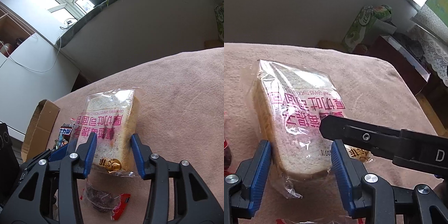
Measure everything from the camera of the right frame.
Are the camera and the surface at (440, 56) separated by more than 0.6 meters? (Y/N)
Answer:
Y.
